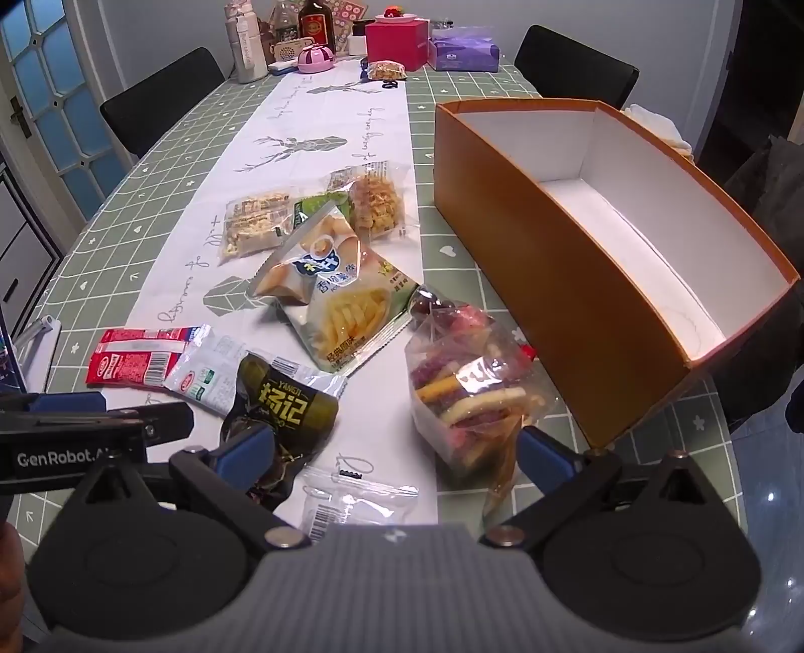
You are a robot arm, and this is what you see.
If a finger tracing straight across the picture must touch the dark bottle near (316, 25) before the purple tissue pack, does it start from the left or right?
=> Left
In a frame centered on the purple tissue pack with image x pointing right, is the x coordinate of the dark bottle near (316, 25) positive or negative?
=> Negative
